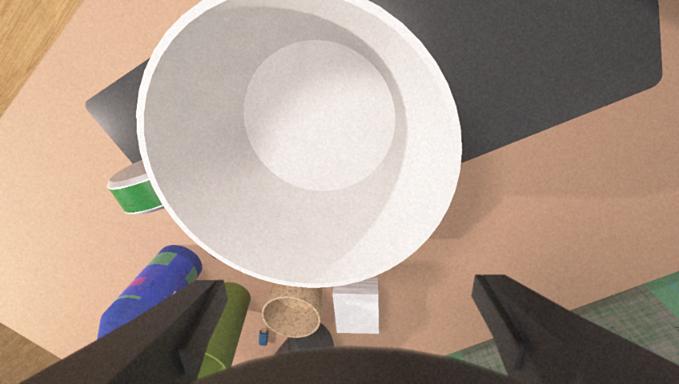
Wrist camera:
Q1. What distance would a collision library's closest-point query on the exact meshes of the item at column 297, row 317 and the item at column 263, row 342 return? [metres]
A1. approximately 0.061 meters

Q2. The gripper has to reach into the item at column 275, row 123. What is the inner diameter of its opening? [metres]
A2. approximately 0.207 meters

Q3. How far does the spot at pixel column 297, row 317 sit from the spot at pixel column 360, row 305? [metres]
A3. approximately 0.097 meters

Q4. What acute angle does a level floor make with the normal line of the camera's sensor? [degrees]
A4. approximately 61°

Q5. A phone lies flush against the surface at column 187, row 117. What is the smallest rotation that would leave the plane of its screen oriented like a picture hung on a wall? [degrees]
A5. approximately 15°

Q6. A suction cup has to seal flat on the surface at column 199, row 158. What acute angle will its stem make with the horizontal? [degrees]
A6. approximately 15°

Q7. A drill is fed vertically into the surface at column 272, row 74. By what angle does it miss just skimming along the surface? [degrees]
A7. approximately 90°

